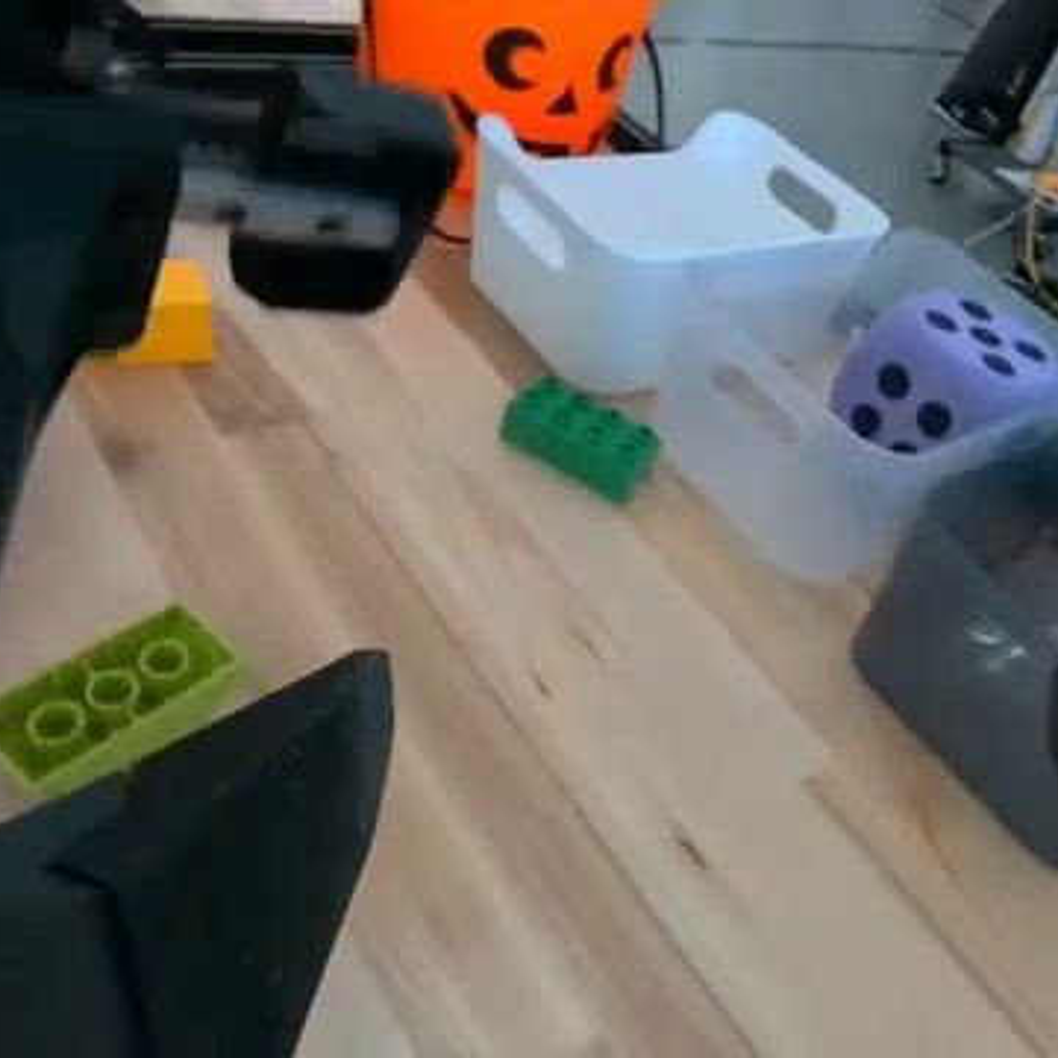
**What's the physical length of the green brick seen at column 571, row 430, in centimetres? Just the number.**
6.5

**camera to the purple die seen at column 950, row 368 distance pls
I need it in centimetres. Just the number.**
41.5

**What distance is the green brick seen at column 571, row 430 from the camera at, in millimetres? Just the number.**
411

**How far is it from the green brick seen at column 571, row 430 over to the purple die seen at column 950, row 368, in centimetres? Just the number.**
16.7

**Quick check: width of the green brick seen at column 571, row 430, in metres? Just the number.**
0.035

